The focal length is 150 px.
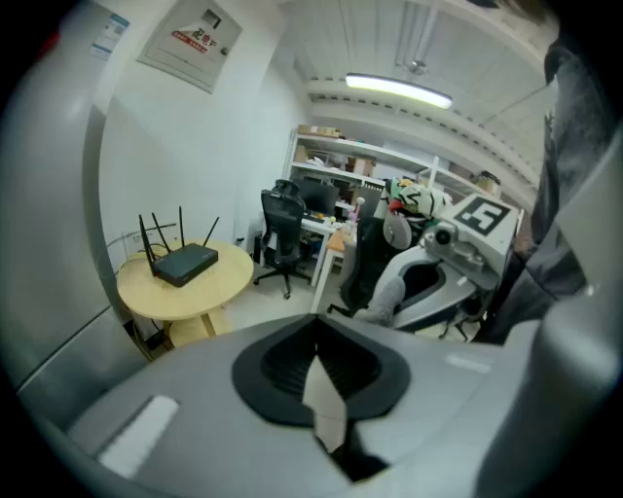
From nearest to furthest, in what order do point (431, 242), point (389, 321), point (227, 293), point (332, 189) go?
1. point (389, 321)
2. point (431, 242)
3. point (227, 293)
4. point (332, 189)

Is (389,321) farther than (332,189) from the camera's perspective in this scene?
No

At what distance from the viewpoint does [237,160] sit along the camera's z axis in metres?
0.927

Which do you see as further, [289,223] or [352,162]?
[352,162]

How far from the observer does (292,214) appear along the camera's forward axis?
1.126 m

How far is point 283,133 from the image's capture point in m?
1.501

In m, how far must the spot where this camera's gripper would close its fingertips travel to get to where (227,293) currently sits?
0.447

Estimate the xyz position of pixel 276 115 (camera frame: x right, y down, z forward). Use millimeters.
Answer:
(-383, -1398, 1206)

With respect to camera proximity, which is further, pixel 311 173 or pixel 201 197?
pixel 311 173

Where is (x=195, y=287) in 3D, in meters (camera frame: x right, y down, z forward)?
(-0.397, 0.133, 0.407)

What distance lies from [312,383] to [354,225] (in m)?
1.318

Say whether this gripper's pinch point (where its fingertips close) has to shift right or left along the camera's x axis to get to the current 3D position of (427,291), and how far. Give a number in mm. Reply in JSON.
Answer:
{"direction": "right", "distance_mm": 98}

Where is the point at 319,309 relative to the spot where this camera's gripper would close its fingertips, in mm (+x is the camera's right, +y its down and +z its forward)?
(53, 548, 1253)

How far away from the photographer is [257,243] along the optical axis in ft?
5.764

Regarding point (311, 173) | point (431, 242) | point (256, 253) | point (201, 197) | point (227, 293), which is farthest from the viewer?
point (311, 173)

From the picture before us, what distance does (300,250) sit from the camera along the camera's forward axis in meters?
1.342

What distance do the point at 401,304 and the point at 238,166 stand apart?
1.397 metres

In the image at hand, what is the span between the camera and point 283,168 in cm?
183.5

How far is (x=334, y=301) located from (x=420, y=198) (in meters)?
1.271

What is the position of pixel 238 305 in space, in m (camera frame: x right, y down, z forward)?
(-0.660, 0.514, 1.172)

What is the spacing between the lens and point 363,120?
1.755 m

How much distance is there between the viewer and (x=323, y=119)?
1.971 meters

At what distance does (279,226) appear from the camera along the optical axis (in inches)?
48.78

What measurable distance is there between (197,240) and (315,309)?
103.2 cm

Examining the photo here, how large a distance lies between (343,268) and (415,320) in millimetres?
894

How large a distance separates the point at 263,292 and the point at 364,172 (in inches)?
78.00

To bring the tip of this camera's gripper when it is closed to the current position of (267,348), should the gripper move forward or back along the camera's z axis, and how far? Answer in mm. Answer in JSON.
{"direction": "back", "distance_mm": 49}
